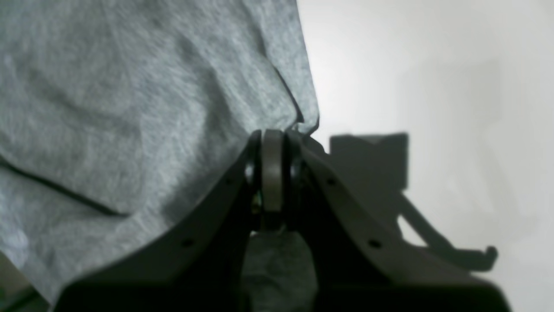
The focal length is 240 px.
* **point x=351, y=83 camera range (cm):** 14.3
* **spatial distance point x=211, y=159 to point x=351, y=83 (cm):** 9.5
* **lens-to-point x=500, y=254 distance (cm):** 13.3
